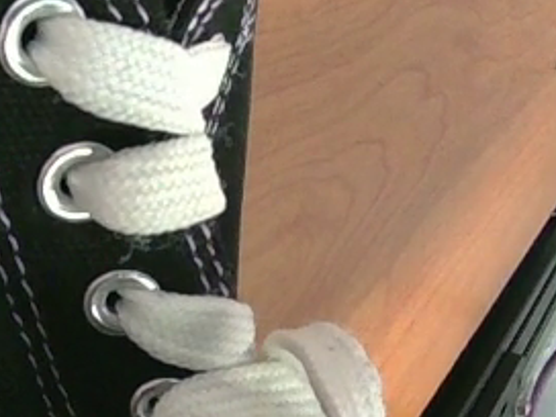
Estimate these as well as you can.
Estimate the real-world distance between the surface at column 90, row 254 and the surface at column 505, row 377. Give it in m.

About 0.421 m.

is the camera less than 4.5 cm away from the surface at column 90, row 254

No.

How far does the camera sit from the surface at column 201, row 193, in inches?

About 3.6 in.

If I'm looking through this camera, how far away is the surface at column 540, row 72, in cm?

About 46.8 cm.

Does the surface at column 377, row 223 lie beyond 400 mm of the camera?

No.

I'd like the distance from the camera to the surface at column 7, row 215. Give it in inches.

About 3.2 in.

